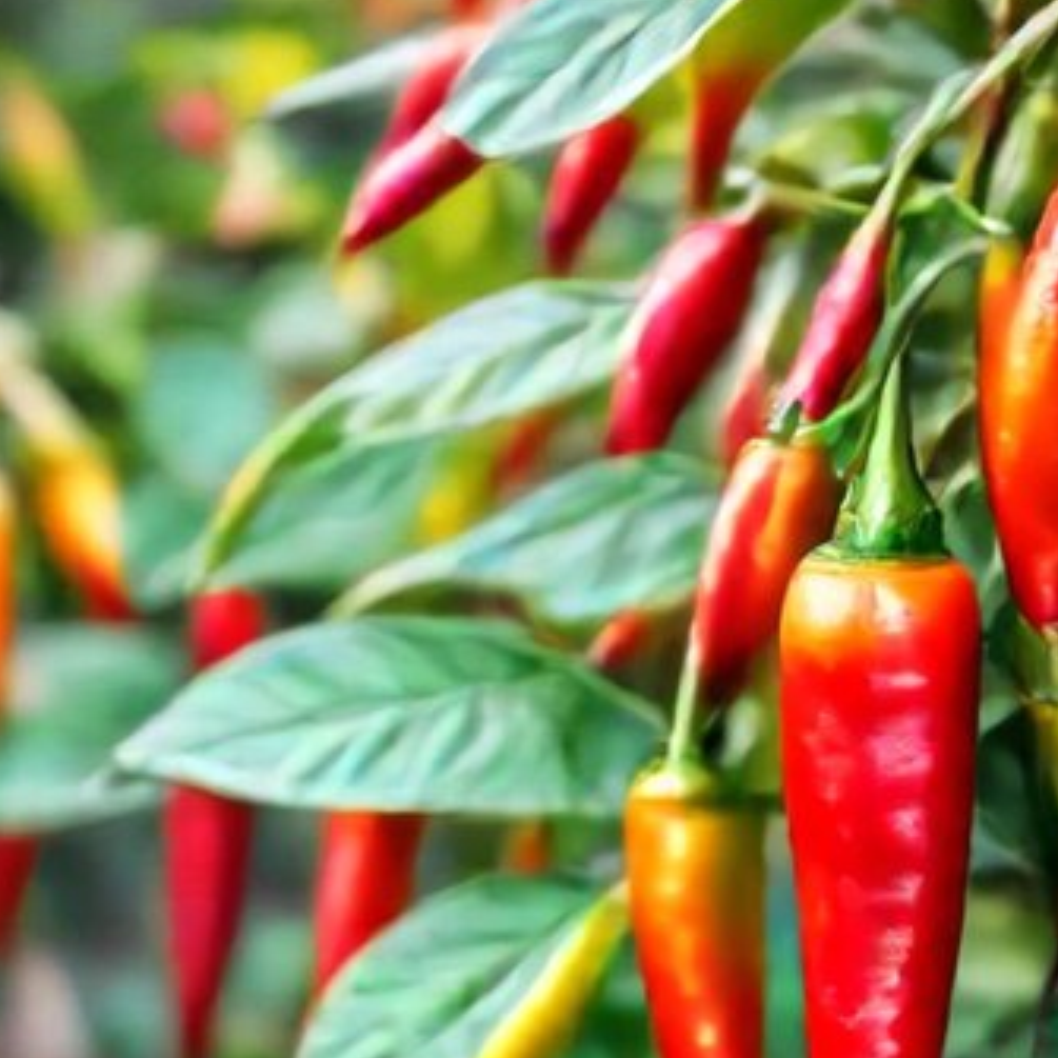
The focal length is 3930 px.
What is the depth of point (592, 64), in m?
0.33
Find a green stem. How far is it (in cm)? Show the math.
Pixel: (892, 487)
Opposite edges: (889, 557), (898, 355)
Size in pixels = sqrt((898 - 889)**2 + (557 - 355)**2) = 202 px
Real size ~ 1.7 cm
Depth = focal length * real size / size in pixels = 3930 * 1.7 / 202 = 33.1 cm
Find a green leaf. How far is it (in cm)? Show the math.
Pixel: (405, 724)
Opposite edges: (146, 724), (658, 724)
Size in pixels = 658 - 146 = 512 px
Real size ~ 5.0 cm
Depth = focal length * real size / size in pixels = 3930 * 5.0 / 512 = 38.4 cm
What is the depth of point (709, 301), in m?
0.38
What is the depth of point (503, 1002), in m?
0.38
